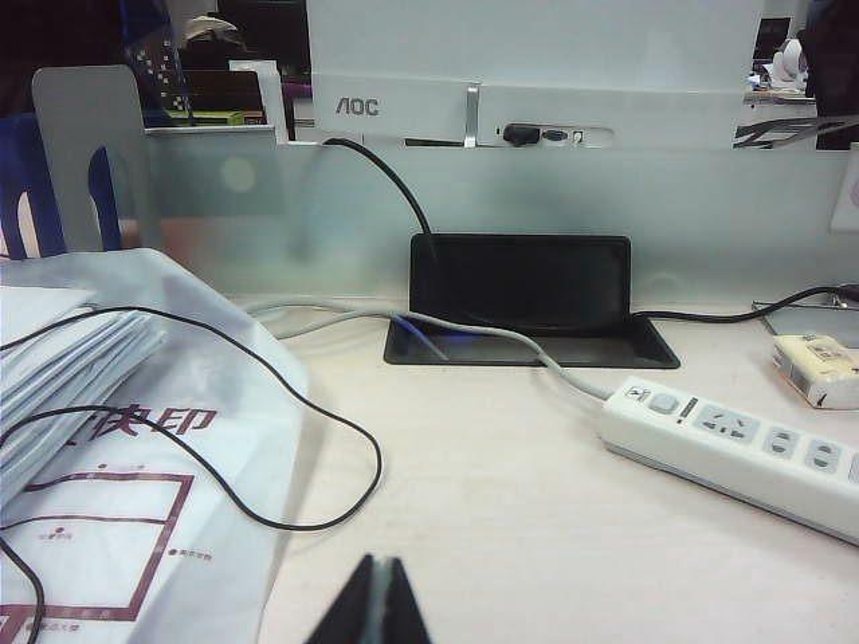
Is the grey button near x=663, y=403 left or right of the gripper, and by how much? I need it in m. Right: 0.159 m.
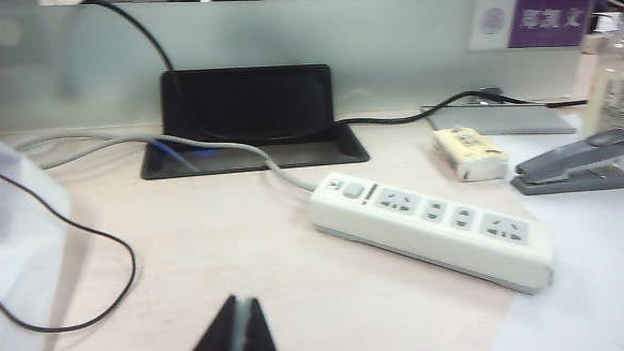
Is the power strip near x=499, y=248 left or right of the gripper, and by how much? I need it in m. Right: 0.166 m.
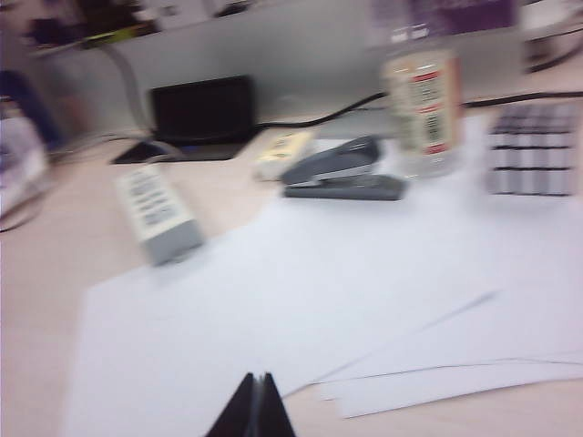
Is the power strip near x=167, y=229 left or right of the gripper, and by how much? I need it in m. Left: 0.119 m.
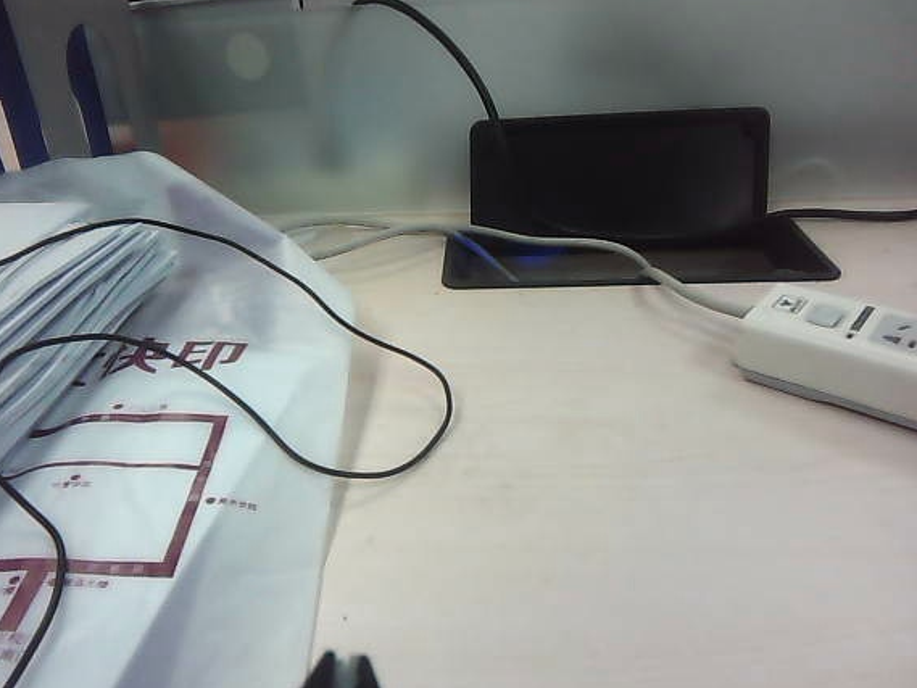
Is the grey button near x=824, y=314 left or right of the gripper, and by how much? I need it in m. Right: 0.215 m.
